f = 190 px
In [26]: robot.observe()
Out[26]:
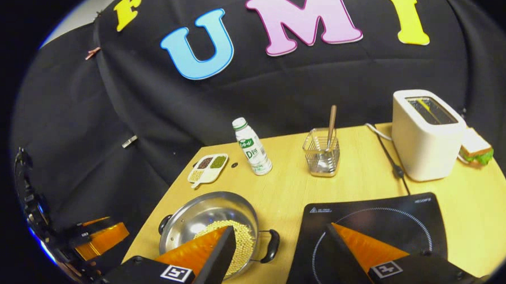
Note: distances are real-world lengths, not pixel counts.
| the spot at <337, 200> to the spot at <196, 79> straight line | 31 inches. |
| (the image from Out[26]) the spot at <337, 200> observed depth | 15 inches. |
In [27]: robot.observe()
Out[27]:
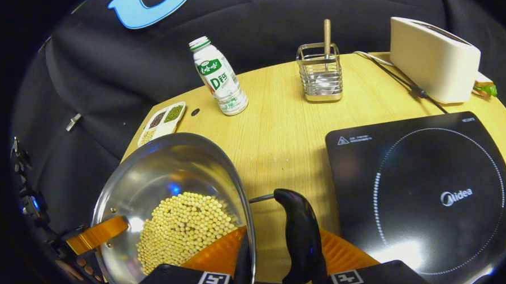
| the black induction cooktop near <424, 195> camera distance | 4 inches. |
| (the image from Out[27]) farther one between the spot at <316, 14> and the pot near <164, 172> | The spot at <316, 14>. |
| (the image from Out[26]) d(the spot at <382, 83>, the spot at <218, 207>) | 31 inches. |
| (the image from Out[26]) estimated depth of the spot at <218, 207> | 18 inches. |
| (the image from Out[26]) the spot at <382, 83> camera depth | 22 inches. |
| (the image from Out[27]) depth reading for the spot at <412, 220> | 4 inches. |
